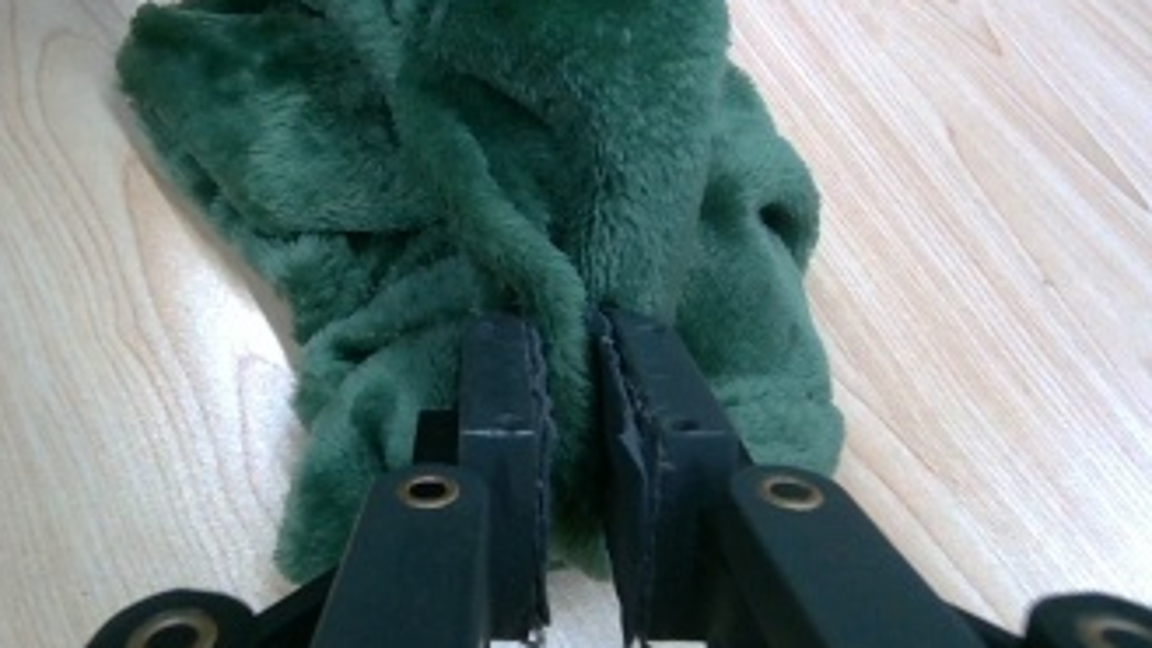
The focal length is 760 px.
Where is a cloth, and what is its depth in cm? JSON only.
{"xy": [491, 166], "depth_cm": 10.9}
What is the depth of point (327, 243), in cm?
15.8
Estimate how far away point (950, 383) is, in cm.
20.3
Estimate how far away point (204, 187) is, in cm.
16.7
